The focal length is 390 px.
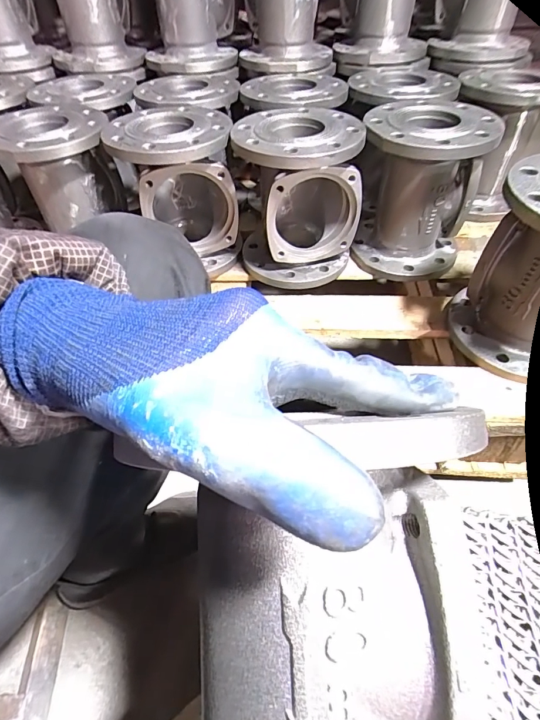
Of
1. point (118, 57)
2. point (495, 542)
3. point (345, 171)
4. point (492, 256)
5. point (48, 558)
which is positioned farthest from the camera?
point (118, 57)

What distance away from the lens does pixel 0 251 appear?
150mm

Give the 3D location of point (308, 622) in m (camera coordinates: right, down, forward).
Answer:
(0.016, 0.111, 0.165)

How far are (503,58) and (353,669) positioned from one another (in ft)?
2.910

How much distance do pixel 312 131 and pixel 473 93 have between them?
0.292 metres

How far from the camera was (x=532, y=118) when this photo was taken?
0.675 meters

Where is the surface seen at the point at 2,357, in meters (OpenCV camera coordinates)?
(-0.109, -0.001, 0.158)

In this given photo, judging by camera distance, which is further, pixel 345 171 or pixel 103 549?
pixel 345 171

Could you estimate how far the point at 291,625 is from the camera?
16.5 centimetres

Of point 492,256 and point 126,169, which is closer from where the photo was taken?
point 492,256

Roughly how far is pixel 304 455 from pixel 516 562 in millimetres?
369

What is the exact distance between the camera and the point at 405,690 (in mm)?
170

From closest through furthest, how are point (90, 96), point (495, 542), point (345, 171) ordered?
point (495, 542)
point (345, 171)
point (90, 96)

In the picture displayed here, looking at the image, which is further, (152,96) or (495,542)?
(152,96)

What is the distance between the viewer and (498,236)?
19.13 inches

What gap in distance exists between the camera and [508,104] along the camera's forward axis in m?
0.614

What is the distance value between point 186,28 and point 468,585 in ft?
3.349

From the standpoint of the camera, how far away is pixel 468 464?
0.586 meters

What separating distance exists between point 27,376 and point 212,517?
10.4cm

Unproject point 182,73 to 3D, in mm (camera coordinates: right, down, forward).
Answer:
(-172, -562, 763)

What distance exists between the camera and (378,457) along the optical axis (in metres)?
0.134

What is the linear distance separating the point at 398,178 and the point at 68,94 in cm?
60.0

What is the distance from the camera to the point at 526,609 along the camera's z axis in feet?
1.119
